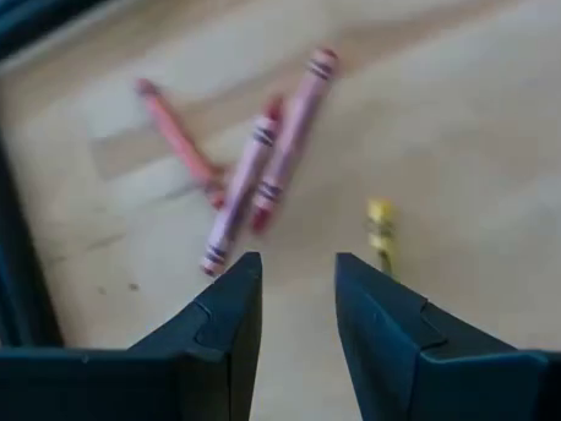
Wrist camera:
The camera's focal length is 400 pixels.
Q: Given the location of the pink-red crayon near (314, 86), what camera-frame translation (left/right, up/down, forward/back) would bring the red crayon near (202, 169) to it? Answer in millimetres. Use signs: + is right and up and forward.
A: (+55, +39, -10)
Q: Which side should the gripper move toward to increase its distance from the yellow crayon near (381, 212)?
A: left
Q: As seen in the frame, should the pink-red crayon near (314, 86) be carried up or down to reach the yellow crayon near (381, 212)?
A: down
